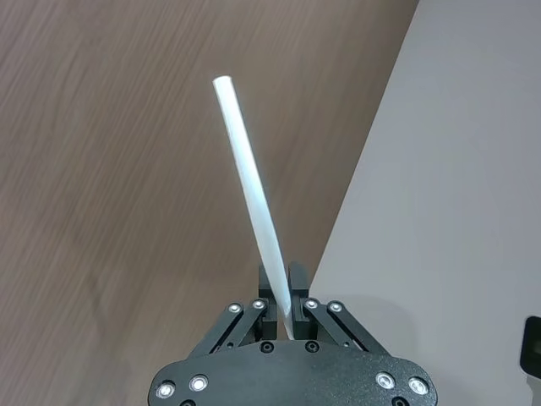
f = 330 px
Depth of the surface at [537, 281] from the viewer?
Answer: About 45.3 cm from the camera.
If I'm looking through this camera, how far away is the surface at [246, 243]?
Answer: I'd estimate 53.5 cm.
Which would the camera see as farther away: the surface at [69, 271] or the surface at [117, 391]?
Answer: The farther one is the surface at [117, 391].
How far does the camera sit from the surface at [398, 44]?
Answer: The depth is 78.3 cm.
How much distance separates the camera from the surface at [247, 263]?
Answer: 55.6 cm from the camera.
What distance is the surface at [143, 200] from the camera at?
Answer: 35.2 cm.
